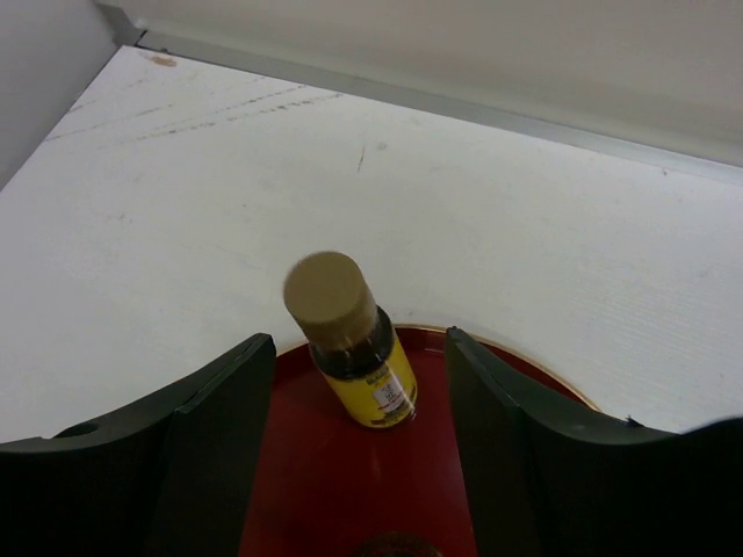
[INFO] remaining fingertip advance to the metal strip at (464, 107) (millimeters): 275
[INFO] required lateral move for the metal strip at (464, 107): right
